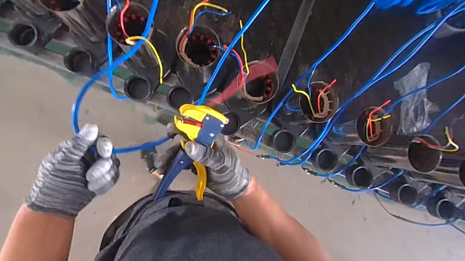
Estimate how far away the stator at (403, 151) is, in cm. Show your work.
Opposite edges: (365, 153), (442, 153)
True size ≈ 21.0 cm
Size in pixels = 442 - 365 = 77 px
Focal length ≈ 220 px
Depth = focal length × true size / size in pixels = 220 × 21.0 / 77 = 60.0 cm
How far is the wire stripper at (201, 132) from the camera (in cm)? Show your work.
Opposite edges: (185, 104), (160, 197)
True size ≈ 15.0 cm
Size in pixels = √((185 - 160)² + (197 - 104)²) = 96 px
Depth = focal length × true size / size in pixels = 220 × 15.0 / 96 = 34.4 cm
